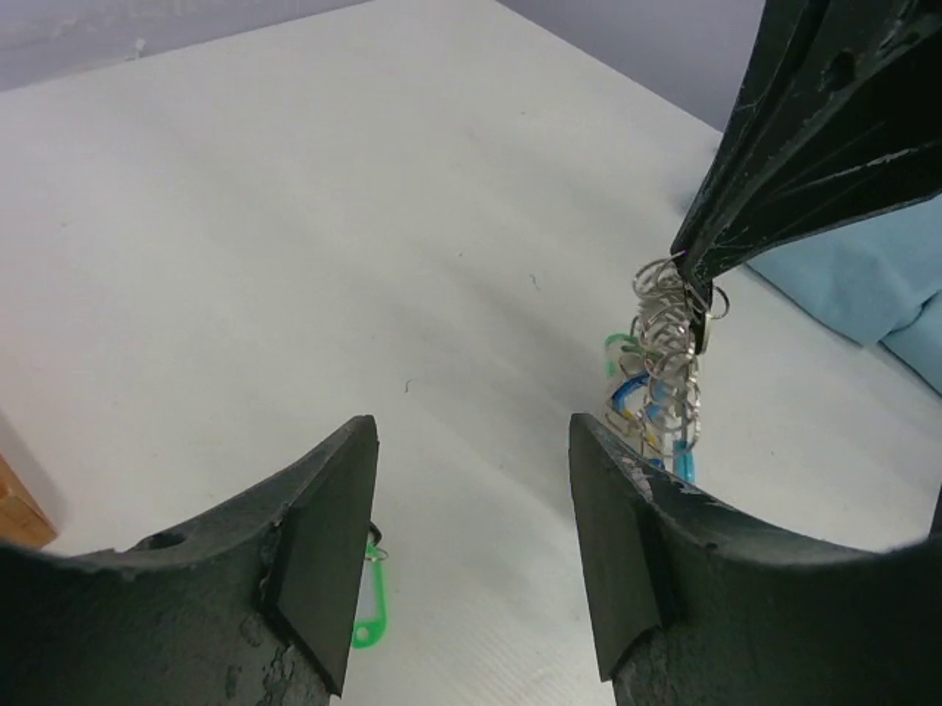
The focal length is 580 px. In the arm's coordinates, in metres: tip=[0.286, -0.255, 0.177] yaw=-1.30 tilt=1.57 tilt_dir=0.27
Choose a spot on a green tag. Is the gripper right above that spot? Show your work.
Green tag: pixel (371, 603)
Where the gripper would land: (413, 607)
Offset right in the picture ≈ -0.021 m
Offset up in the picture ≈ 0.001 m
Picture right, in the arm's axes = (cos(yaw), sin(yaw)) = (cos(-1.30), sin(-1.30)) = (0.267, -0.964)
Picture up, in the arm's axes = (-sin(yaw), cos(yaw)) = (0.964, 0.267)
Move = offset right × picture right + offset up × picture up = -0.021 × (0.267, -0.964) + 0.001 × (0.964, 0.267) = (-0.005, 0.021) m
Goal = tip + move = (0.286, -0.255) + (-0.005, 0.021) = (0.281, -0.234) m
Length of the move = √((-0.005)² + 0.021²) = 0.022 m
Lined up (within 0.02 m)? 0.022 ≥ 0.02, so no
